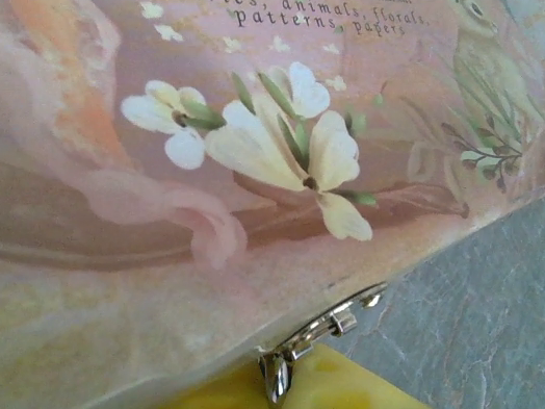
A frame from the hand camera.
What's the depth of the padlock @ 276,374 in this frame? Tell me briefly. Answer: Along the camera's viewing axis, the padlock @ 276,374 is 6.9 cm out.
In this image, which is closer: point 296,265 or point 463,283? Tell me briefly. Answer: In the depth comparison of point 296,265 and point 463,283, the closer one is point 296,265.
Estimate the distance that separates the padlock @ 276,374 and point 314,239. Tell me briefly. Answer: Measured point to point, the padlock @ 276,374 and point 314,239 are 2.4 cm apart.
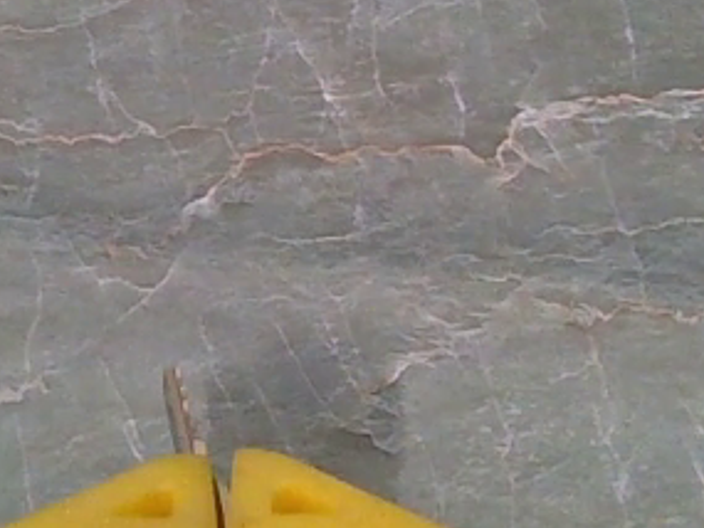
What's the depth of point 159,418 in this frame? Tell me briefly. Answer: Along the camera's viewing axis, point 159,418 is 14.4 cm out.
Estimate the distance that separates point 8,275 and the key @ 179,410. Tell me briefly. Answer: Measured point to point, point 8,275 and the key @ 179,410 are 3.4 cm apart.
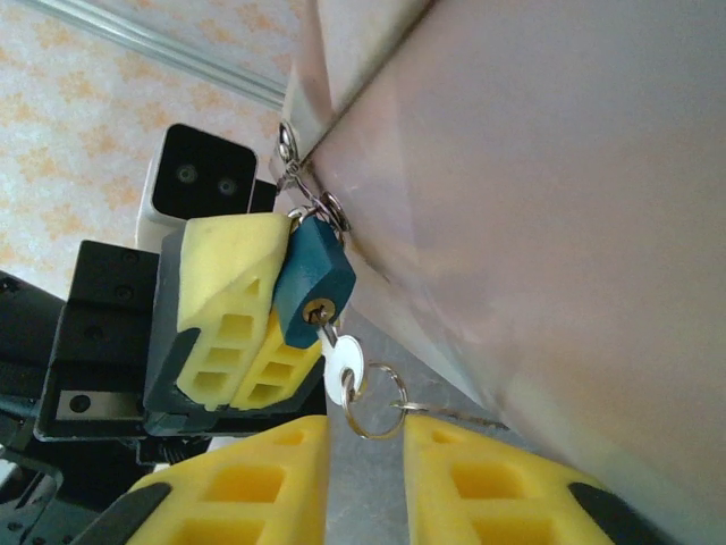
What's the depth of point 140,99 in this frame? Tell me briefly. Answer: Along the camera's viewing axis, point 140,99 is 73.5 cm out.
Estimate the distance that separates the padlock @ 309,283 and point 43,70. Tell me briefly. Answer: Measured point to point, the padlock @ 309,283 and point 43,70 are 83.7 cm apart.
